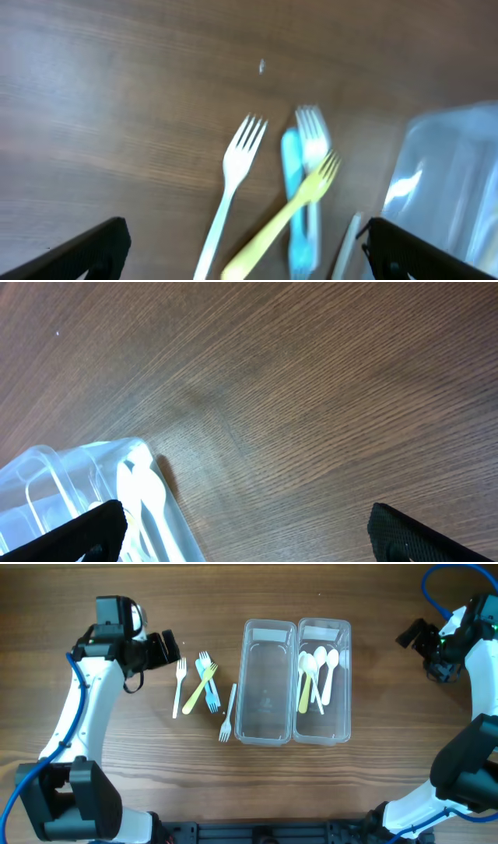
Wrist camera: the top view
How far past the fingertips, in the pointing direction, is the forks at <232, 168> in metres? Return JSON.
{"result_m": 0.13}
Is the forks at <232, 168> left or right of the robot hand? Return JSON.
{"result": "left"}
